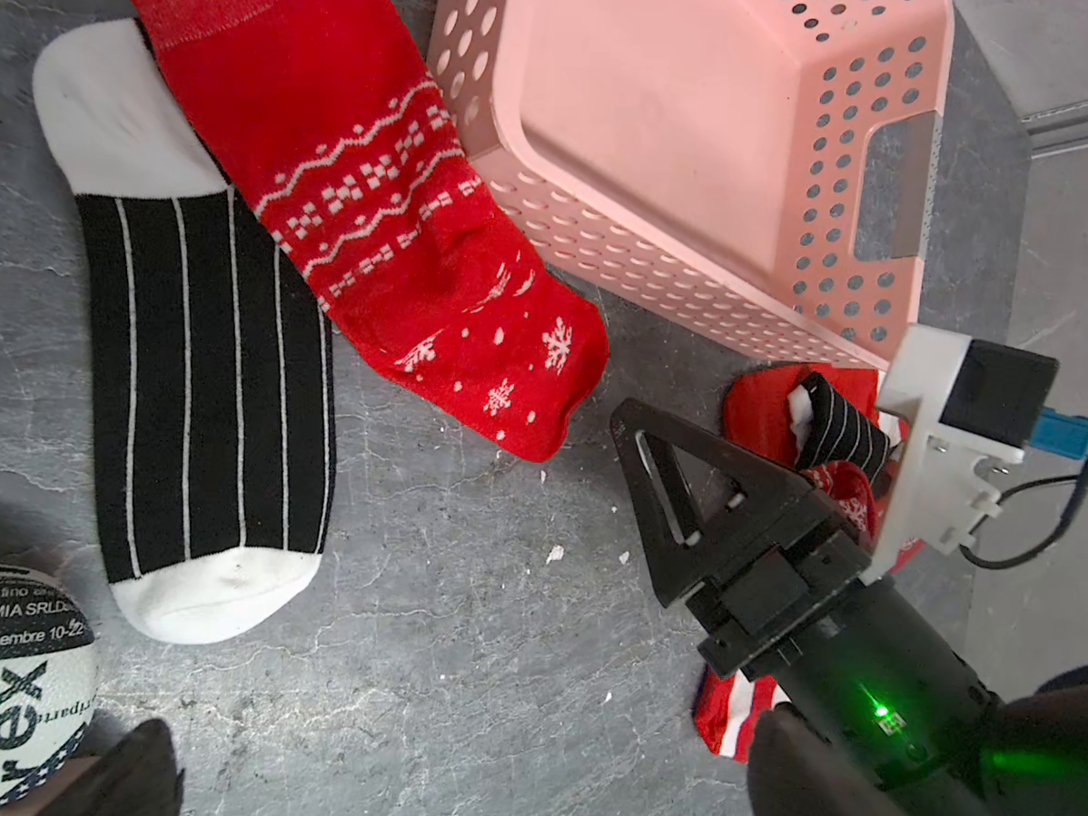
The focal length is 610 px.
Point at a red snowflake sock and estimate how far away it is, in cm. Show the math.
Location: (305, 90)
Opposite edges: (291, 258), (460, 145)
Span in pixels = sqrt((460 - 291)**2 + (258 - 145)**2) = 203 px
Actual span ~ 6.9 cm
Distance from the camera = focal length * actual span / span in pixels = 610 * 6.9 / 203 = 20.7 cm
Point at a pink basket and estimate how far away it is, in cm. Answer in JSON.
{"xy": [680, 48], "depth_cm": 33.5}
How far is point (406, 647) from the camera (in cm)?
26.2
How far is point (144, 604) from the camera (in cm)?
19.7
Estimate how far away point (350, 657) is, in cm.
24.8
